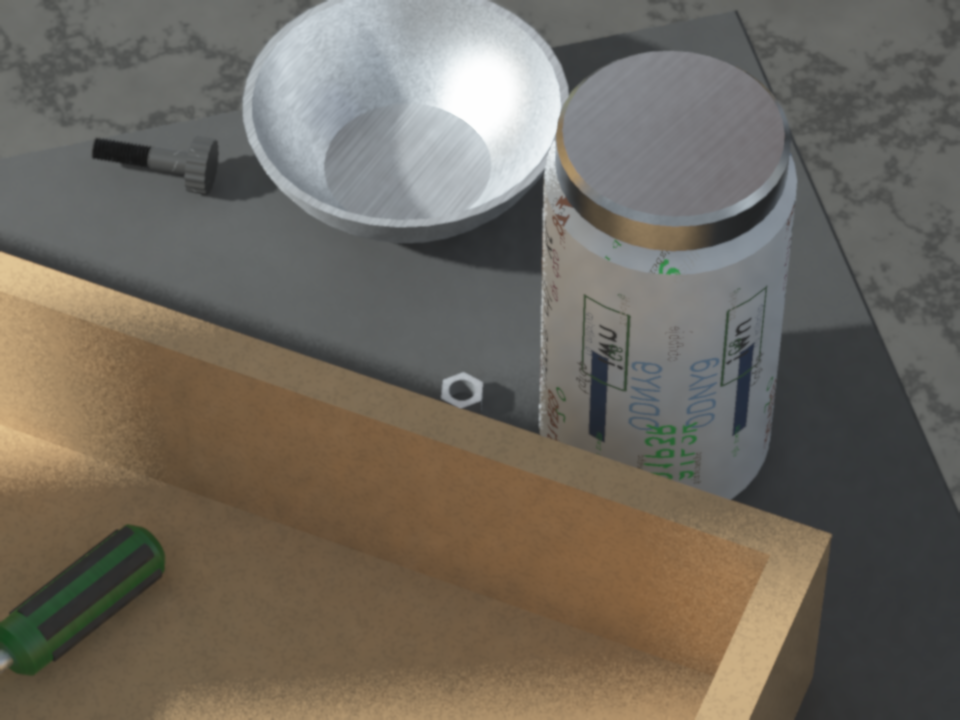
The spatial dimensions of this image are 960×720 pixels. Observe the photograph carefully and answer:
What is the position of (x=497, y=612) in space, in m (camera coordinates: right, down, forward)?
(0.005, 0.078, 1.088)

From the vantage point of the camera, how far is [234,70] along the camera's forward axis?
2239mm

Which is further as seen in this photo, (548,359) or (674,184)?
(548,359)

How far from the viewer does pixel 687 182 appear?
1006mm

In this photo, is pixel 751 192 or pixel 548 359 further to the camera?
pixel 548 359

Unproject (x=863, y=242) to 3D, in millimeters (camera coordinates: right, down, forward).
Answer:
(234, -72, 2150)

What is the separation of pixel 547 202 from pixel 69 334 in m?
0.157

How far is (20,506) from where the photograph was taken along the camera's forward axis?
1.113m

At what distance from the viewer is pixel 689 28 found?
4.087 ft

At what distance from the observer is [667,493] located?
3.370 ft

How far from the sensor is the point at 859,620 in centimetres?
109.0

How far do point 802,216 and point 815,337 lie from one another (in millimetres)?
52

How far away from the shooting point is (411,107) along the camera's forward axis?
3.993ft

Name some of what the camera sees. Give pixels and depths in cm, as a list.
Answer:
- bowl (404, 114): 121.5 cm
- screwdriver (80, 599): 106.8 cm

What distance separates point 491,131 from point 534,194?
2.8cm

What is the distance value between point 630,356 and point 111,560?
17.2cm

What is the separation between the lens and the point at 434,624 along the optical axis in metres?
1.085

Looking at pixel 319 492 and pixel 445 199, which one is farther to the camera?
pixel 445 199
